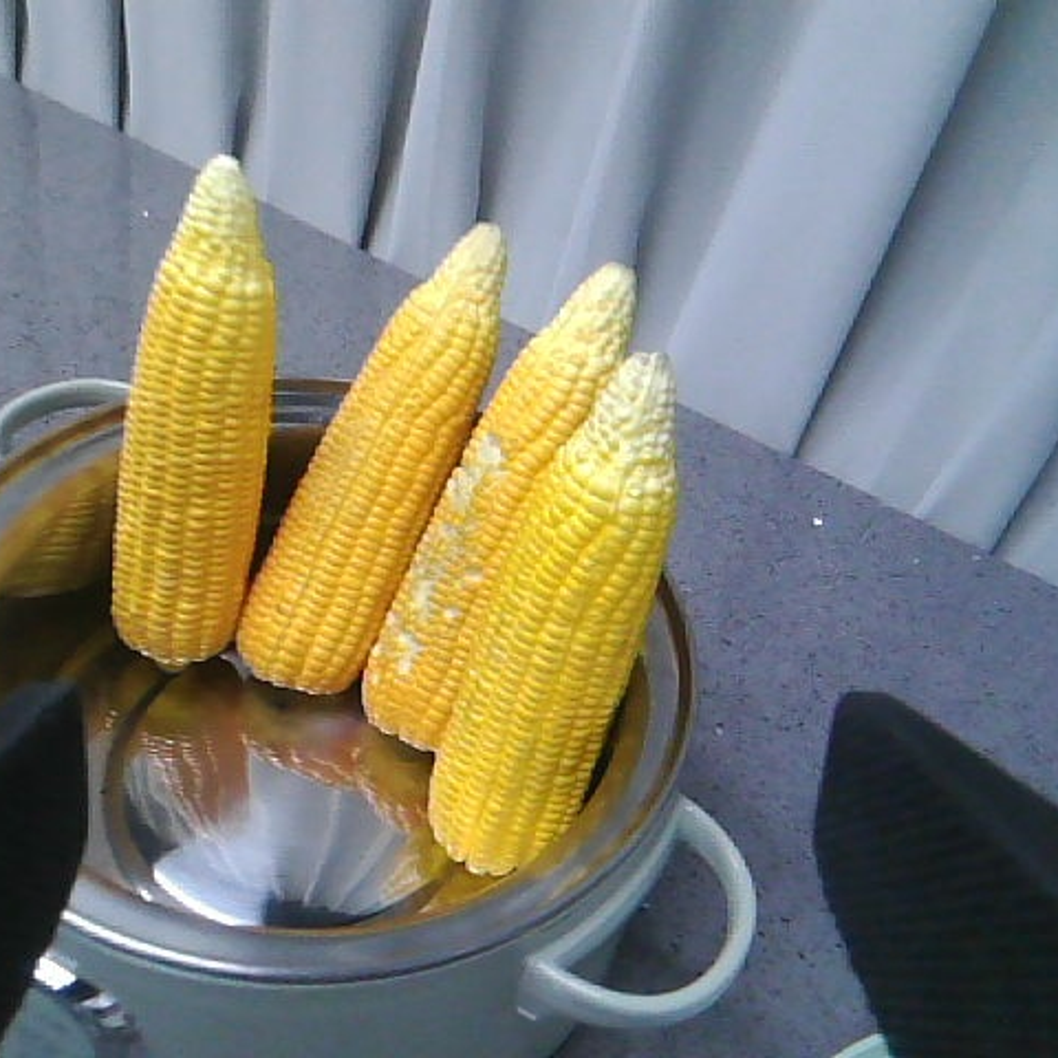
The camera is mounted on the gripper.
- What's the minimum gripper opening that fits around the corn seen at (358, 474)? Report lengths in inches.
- Something like 1.8 inches.
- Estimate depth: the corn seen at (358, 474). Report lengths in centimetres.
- That's 38.6 centimetres.
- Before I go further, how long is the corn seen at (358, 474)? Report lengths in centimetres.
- Somewhere around 18.3 centimetres.
